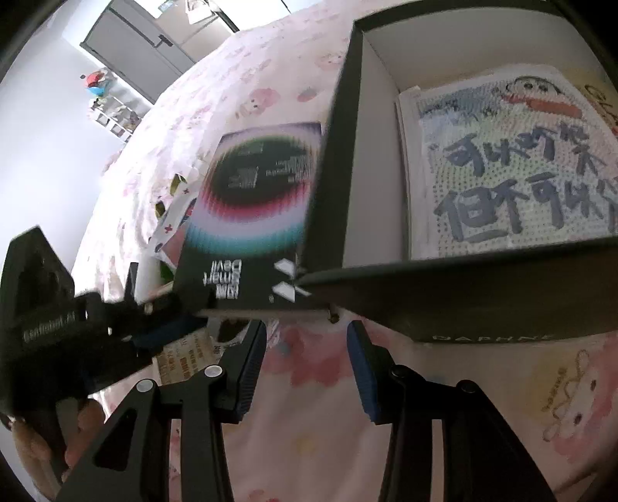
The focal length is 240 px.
[request] At what distance from the camera does the spot at <227, 370> appear? Round it. Answer in a sentence.
[reply] The spot at <227, 370> sits about 3 in away.
[request] At what distance from the camera does the spot at <357, 224> appear? Round it. Answer in a sentence.
[reply] The spot at <357, 224> sits about 3 in away.
[request] At what distance from the camera does the spot at <155, 160> appear? Round it. Answer in a sentence.
[reply] The spot at <155, 160> sits about 16 in away.
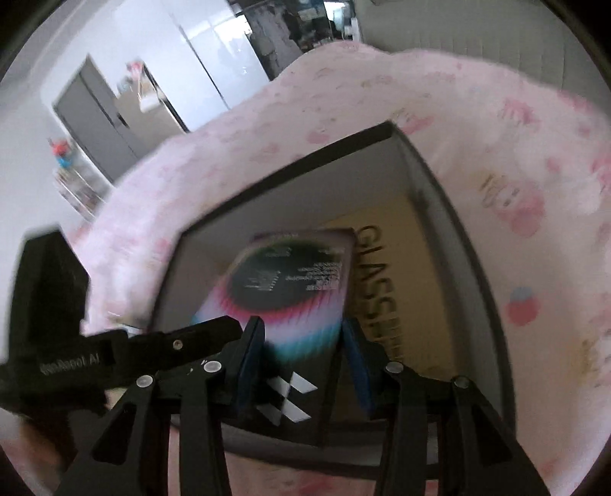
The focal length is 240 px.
[request] At what distance from the camera does the spot at <423, 331> appear? Round it. Answer in a sentence.
[reply] The spot at <423, 331> sits about 6 in away.
[request] At what distance from the camera does the spot at <330, 270> appear? Round it. Answer in a sentence.
[reply] The spot at <330, 270> sits about 6 in away.
[request] At what distance from the camera does the spot at <416, 85> appear? Round it. Answer in a sentence.
[reply] The spot at <416, 85> sits about 13 in away.
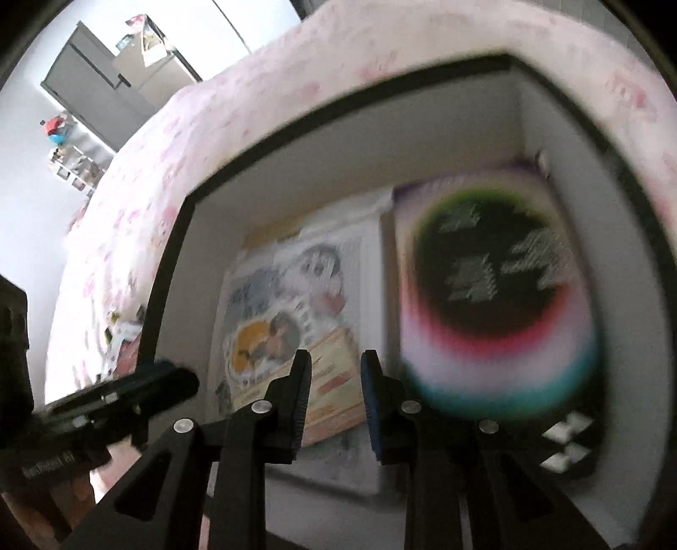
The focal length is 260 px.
[request] At what distance from the camera does the spot at <377, 159> appear? Round it. Answer in a sentence.
[reply] The spot at <377, 159> sits about 7 in away.
[request] At what distance from the camera does the spot at <131, 331> appear? Round it. Answer in a sentence.
[reply] The spot at <131, 331> sits about 11 in away.
[request] At what distance from the camera does the spot at <336, 188> appear? Round it. Answer in a sentence.
[reply] The spot at <336, 188> sits about 8 in away.
